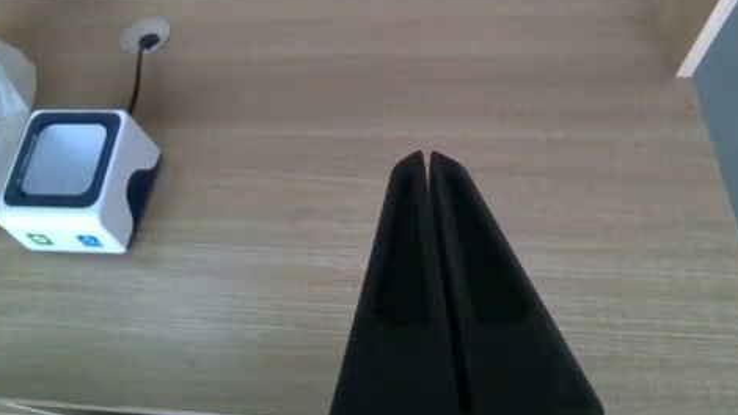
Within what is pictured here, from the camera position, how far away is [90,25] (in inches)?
24.12

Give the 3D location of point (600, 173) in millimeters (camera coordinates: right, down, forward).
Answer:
(208, -30, 454)

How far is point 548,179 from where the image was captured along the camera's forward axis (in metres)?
0.454

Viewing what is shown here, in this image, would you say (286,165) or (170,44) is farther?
(170,44)

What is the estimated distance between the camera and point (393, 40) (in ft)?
1.820

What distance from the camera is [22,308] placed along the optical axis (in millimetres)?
435

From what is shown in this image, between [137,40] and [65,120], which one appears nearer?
[65,120]

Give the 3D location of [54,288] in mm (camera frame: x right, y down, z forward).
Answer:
(-267, 69, 442)

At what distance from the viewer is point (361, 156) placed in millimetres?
482

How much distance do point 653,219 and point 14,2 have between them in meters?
0.770

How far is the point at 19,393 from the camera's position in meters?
0.398

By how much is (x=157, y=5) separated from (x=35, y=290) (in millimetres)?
360

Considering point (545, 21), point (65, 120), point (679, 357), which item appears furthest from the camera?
point (545, 21)

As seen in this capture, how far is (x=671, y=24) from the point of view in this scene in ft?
1.639

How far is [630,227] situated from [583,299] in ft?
0.264

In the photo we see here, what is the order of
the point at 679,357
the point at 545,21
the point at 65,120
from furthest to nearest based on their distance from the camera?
the point at 545,21 → the point at 65,120 → the point at 679,357

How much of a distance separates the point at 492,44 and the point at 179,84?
0.336m

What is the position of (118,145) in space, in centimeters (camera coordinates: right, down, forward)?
(-20.9, -5.2, 43.3)

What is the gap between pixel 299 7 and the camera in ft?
1.952

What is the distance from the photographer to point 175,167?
496mm

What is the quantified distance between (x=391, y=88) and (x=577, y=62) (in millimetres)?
193

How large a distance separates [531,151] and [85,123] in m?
0.395

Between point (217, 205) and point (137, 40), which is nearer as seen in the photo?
point (217, 205)
